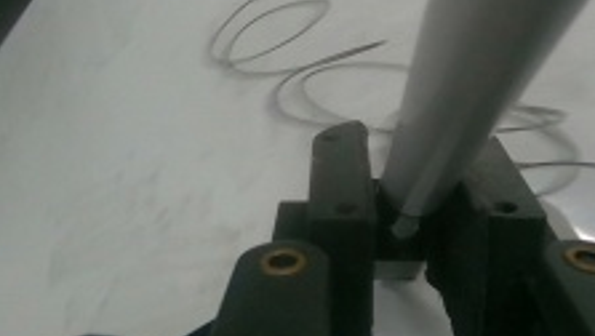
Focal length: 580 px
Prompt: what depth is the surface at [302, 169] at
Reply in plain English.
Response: Approximately 5.8 inches.

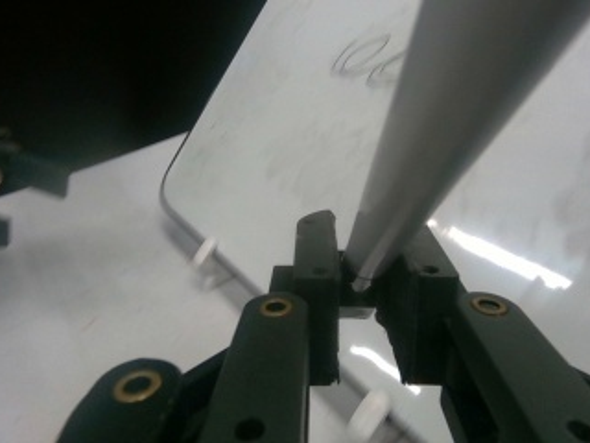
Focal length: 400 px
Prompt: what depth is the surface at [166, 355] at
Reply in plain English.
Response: Approximately 10.4 inches.

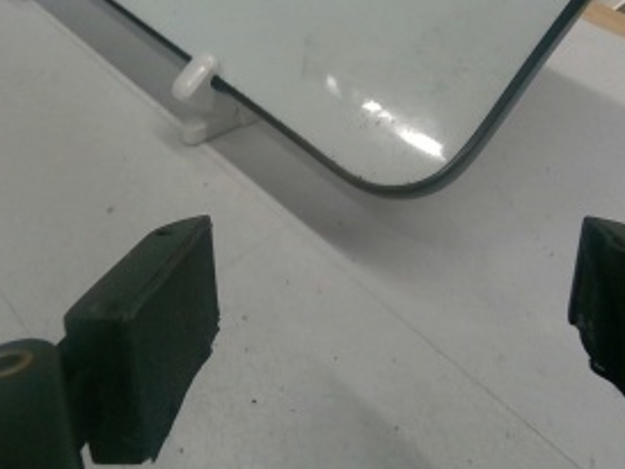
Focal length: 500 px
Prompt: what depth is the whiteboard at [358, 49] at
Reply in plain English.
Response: Approximately 7.2 inches.

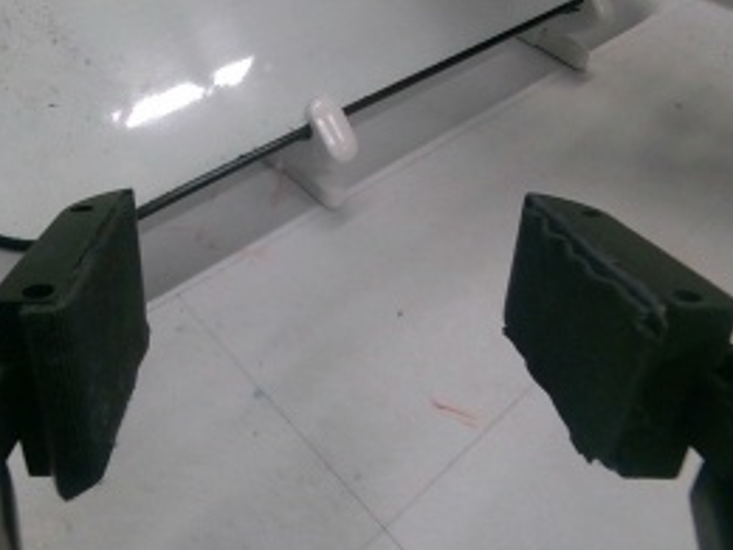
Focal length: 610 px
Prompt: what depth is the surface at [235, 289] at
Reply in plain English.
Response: Approximately 7.6 inches.

